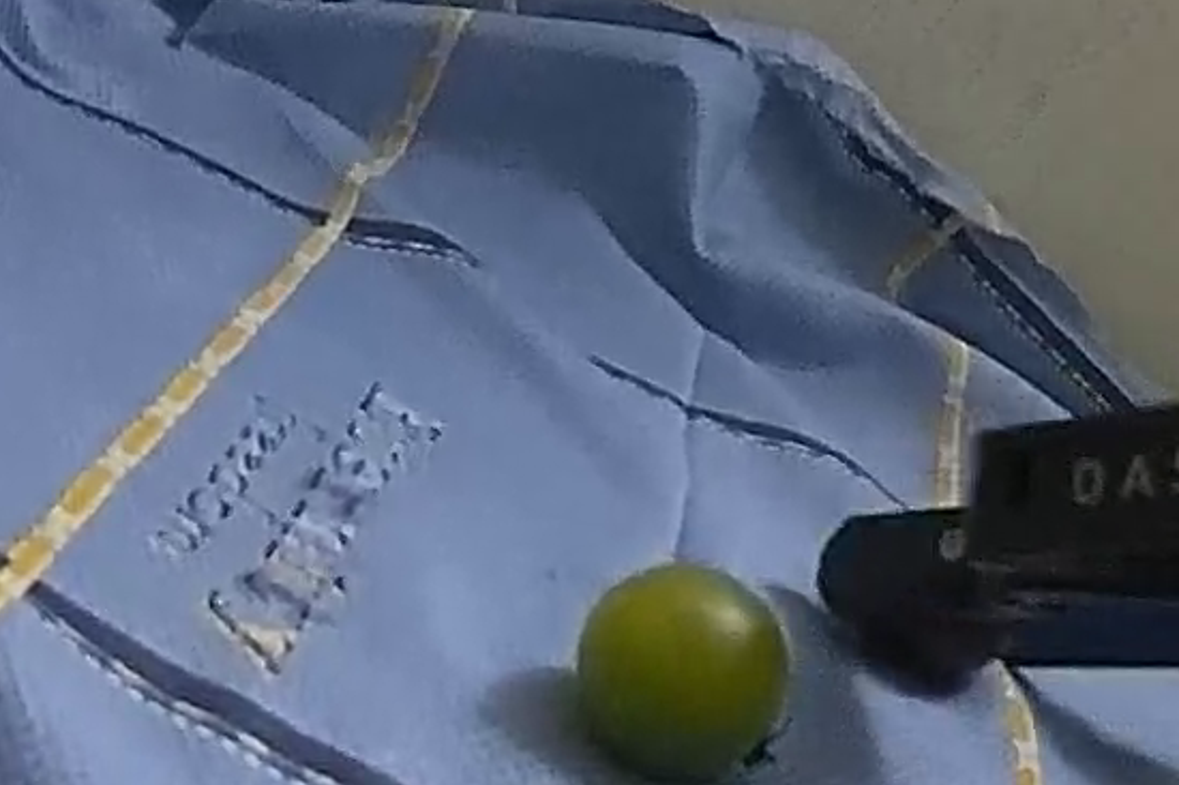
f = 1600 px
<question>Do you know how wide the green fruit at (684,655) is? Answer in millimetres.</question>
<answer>31</answer>
